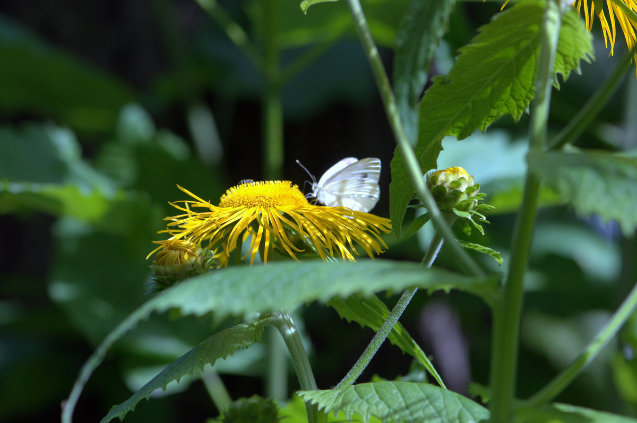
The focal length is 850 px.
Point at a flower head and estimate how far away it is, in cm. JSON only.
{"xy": [274, 223], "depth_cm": 27.4}
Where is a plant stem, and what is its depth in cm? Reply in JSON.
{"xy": [390, 318], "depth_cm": 24.3}
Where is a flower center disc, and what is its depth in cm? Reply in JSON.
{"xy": [264, 195], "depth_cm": 28.2}
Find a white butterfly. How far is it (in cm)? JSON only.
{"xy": [349, 184], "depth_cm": 30.9}
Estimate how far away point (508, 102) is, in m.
0.248
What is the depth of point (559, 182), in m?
0.193
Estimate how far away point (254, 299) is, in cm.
19.9
